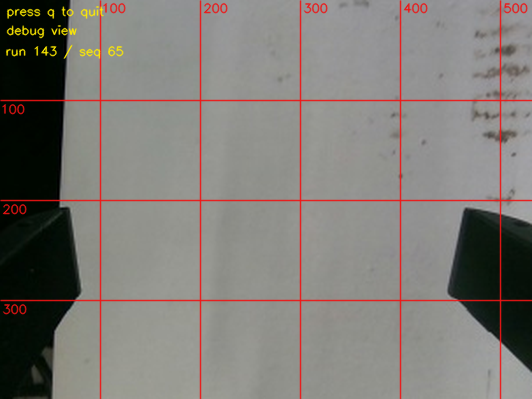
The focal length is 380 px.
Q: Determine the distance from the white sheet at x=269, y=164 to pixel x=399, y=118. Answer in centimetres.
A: 7.4 cm
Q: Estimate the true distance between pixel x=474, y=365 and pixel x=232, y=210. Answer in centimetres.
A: 15.3 cm
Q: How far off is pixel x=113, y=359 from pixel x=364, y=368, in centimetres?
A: 13.8 cm
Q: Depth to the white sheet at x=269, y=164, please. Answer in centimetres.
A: 21.0 cm
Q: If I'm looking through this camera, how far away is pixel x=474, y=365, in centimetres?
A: 21.4 cm
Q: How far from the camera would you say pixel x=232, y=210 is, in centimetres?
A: 20.9 cm
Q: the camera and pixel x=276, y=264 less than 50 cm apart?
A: yep
